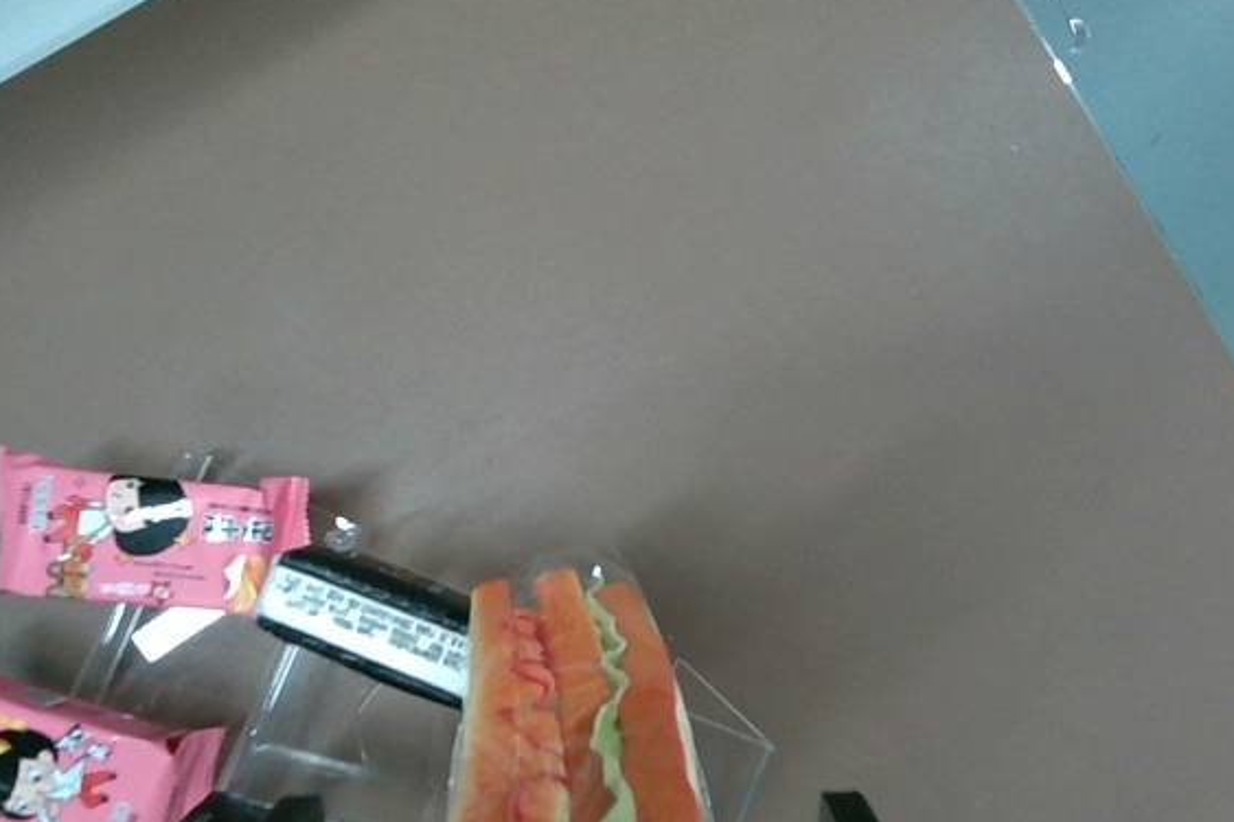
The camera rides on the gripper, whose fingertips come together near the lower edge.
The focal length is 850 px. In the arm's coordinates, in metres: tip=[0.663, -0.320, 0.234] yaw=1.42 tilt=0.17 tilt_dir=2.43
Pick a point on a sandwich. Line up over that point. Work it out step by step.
Sandwich: at (573, 807)
Going straight down, the gripper lands at: (580, 791)
Error right in the image ≈ -0.002 m
Error up in the image ≈ -0.003 m
Image right, in the arm's axes = (cos(yaw), sin(yaw)) = (cos(1.42), sin(1.42)) = (0.150, 0.989)
Image up, in the arm's axes = (-sin(yaw), cos(yaw)) = (-0.989, 0.150)
Move = error right · image right + error up · image up = -0.002 · (0.150, 0.989) + (-0.003) · (-0.989, 0.150) = (0.003, -0.002) m
Goal = tip + move = (0.663, -0.320) + (0.003, -0.002) = (0.666, -0.322) m
Length of the move = √(0.003² + (-0.002)²) = 0.004 m
Lined up to begin with (within 0.02 m)? 0.004 < 0.02, so yes
